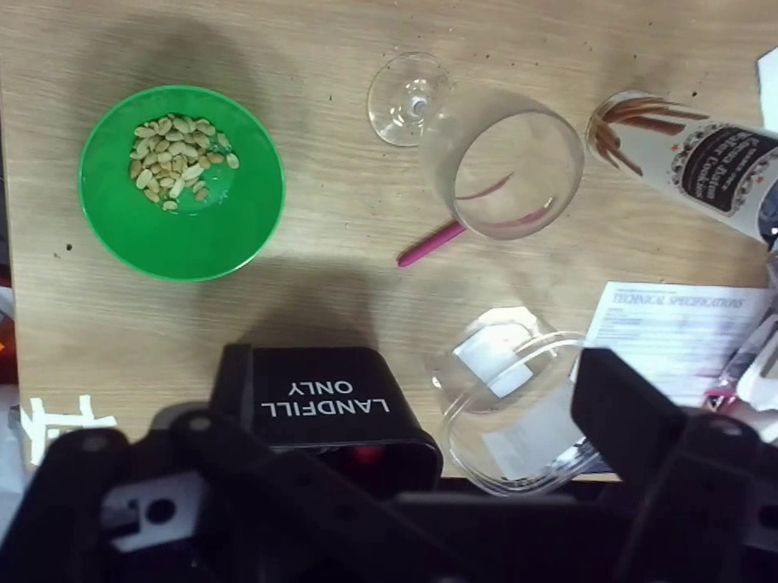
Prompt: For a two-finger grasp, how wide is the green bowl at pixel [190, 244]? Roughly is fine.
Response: Maybe 6 in.

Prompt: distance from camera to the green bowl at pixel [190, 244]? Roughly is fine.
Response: The green bowl at pixel [190, 244] sits about 20 in away.

